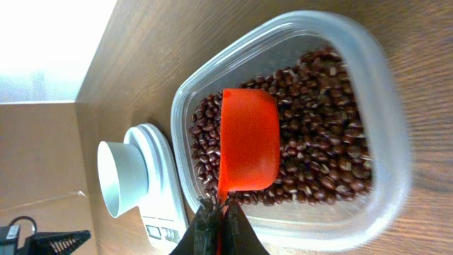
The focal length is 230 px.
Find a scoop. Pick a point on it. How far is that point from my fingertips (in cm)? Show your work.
Where the fingertips would meet: pixel (224, 211), depth ~ 9.5 cm
Scoop: pixel (249, 115), depth ~ 12.1 cm
Ahead = object depth - fingertip depth = 12.1 - 9.5 = 2.6 cm
Right of the fingertips ~ 1.3 cm
Down from the fingertips ~ -4.1 cm
Straight-line distance = sqrt(ahead**2 + right**2 + down**2) = sqrt(2.6**2 + 1.3**2 + (-4.1)**2) = 5.0 cm
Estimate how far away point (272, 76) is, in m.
0.157
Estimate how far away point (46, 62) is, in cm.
68.3
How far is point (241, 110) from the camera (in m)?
0.121
